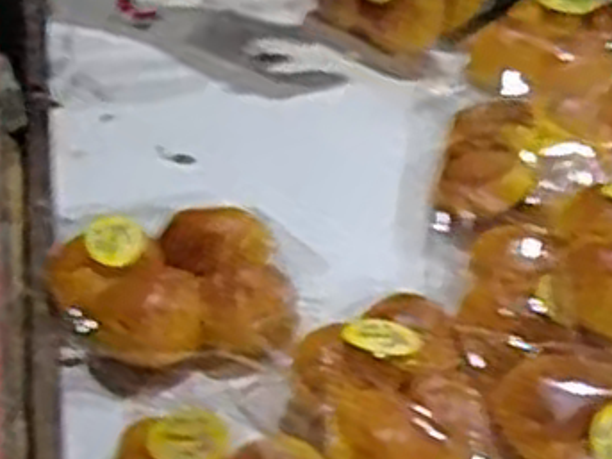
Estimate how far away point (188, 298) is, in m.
0.63
